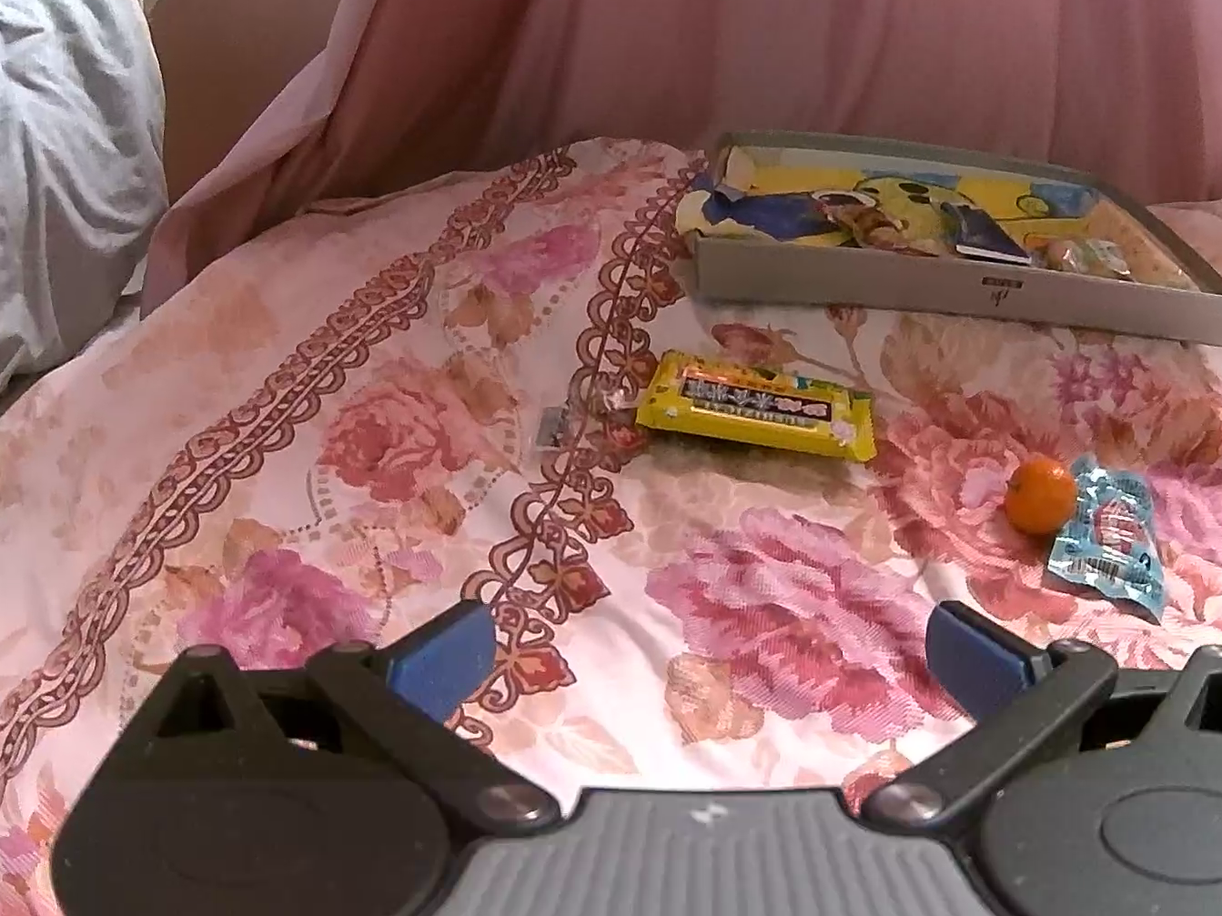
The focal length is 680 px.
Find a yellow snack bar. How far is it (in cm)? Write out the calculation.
Position in the image: (759, 406)
Opposite edges: (646, 387), (874, 424)
Apparent span = √((874 − 646)² + (424 − 387)²) = 231 px
True span ≈ 11.1 cm
Distance = focal length × true span ÷ apparent span = 680 × 11.1 ÷ 231 = 32.7 cm
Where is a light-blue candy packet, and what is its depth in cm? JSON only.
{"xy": [1109, 547], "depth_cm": 27.4}
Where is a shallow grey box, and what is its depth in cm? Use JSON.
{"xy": [962, 292], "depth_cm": 34.6}
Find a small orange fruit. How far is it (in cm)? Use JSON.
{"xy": [1041, 495], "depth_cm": 28.6}
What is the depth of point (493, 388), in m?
0.337
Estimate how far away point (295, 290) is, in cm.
39.4
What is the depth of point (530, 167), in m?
0.569
